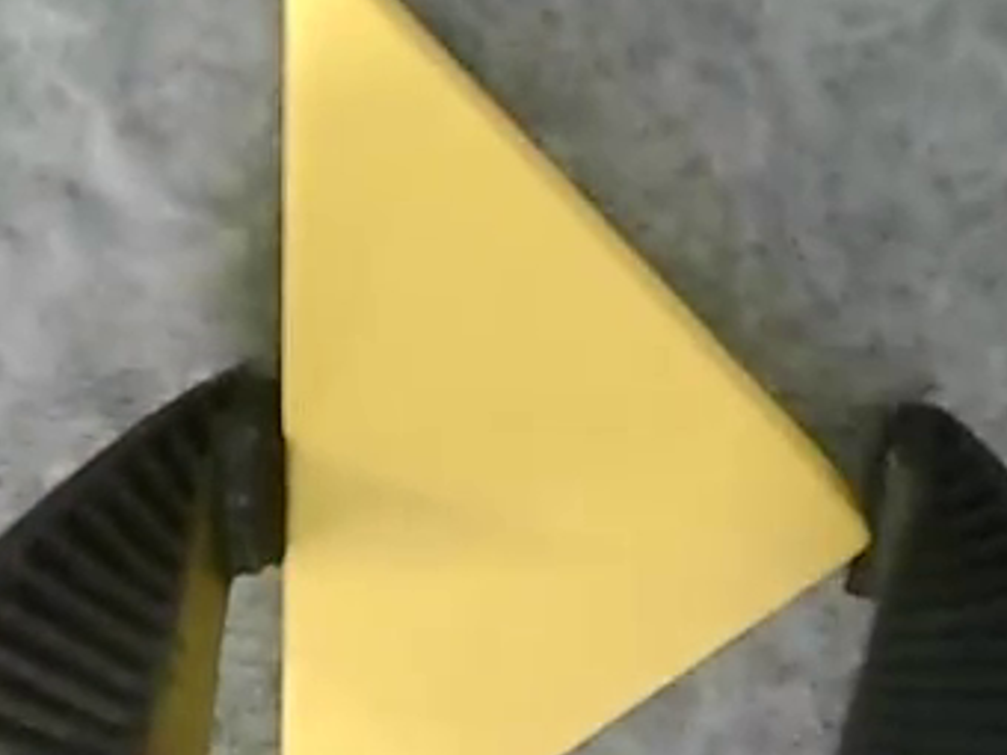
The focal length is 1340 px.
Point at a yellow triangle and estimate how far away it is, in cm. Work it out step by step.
Location: (549, 498)
Edges: (285, 414), (783, 414)
Size in the image = 783 - 285 = 498 px
True size ≈ 4.0 cm
Depth = focal length × true size / size in the image = 1340 × 4.0 / 498 = 10.8 cm
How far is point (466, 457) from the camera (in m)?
0.109
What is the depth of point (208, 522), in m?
0.103
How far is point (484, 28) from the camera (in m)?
0.102
